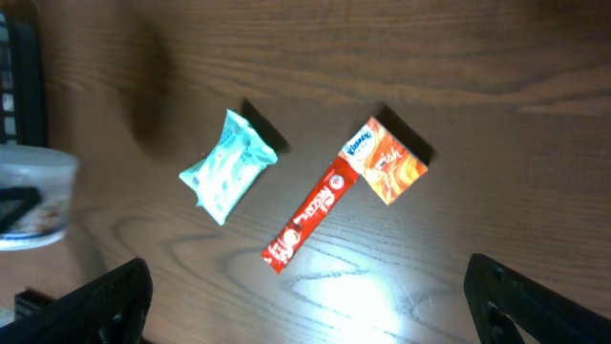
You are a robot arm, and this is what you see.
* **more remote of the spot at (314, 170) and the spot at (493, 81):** the spot at (314, 170)
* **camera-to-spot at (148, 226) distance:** 0.46 metres
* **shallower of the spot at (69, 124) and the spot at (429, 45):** the spot at (429, 45)
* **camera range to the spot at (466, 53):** 0.29 metres
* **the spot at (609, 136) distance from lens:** 0.26 metres
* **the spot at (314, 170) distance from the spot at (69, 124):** 0.44 metres
